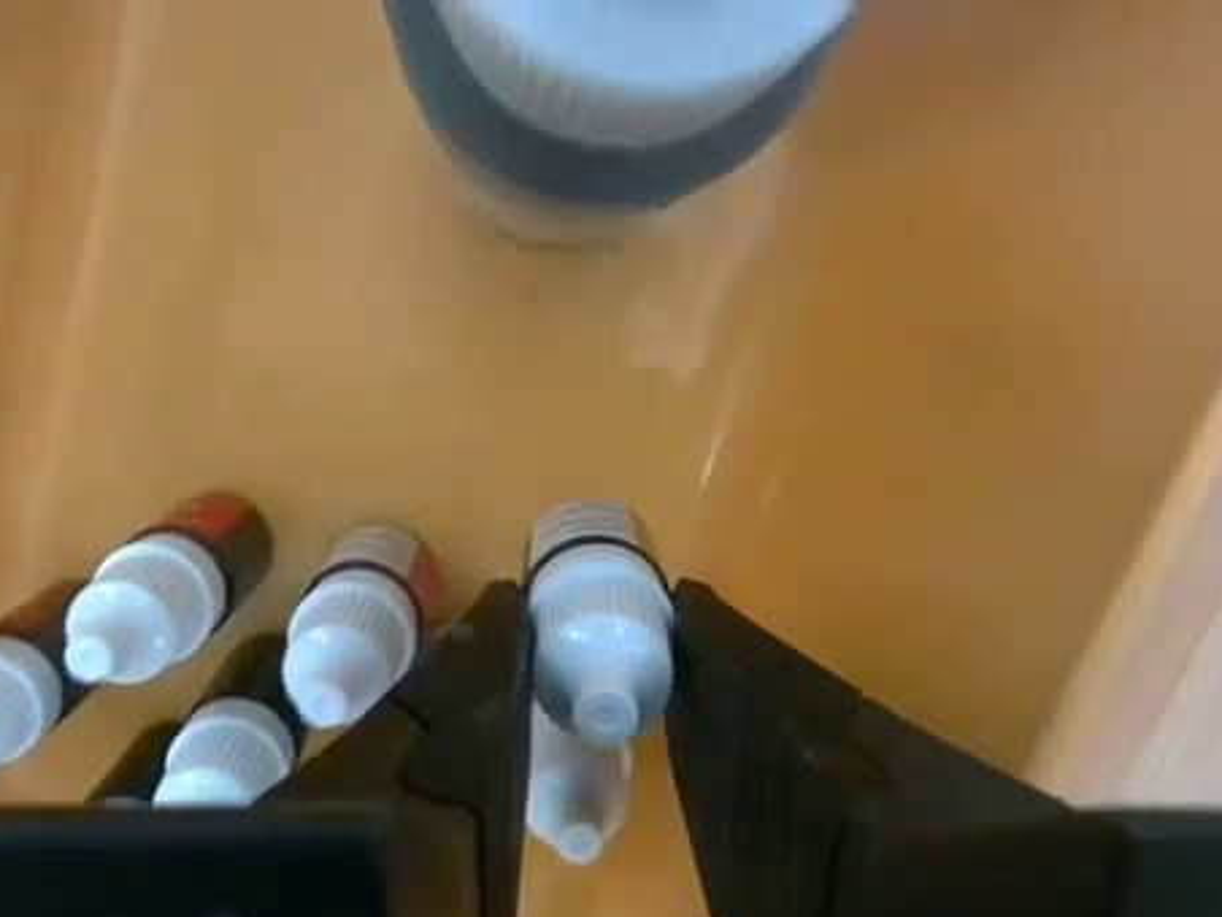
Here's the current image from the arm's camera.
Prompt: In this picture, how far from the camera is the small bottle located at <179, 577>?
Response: Roughly 12 cm

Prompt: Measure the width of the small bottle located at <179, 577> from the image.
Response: Roughly 2 cm

